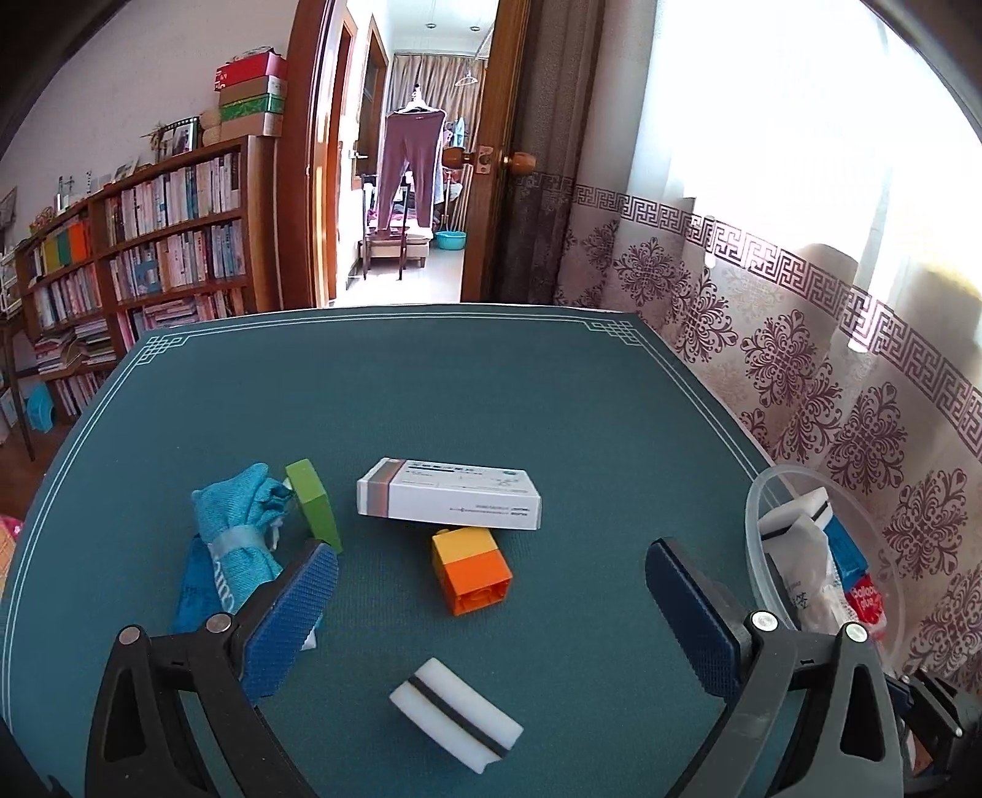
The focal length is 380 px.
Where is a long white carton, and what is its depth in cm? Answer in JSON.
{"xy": [397, 488], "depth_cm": 19.8}
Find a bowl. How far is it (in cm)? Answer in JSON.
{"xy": [775, 486], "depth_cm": 27.2}
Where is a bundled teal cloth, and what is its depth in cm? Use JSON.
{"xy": [237, 511], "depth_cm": 16.1}
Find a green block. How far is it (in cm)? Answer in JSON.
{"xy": [301, 475], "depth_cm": 18.1}
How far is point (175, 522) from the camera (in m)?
0.198
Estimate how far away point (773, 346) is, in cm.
40.7
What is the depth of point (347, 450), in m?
0.278
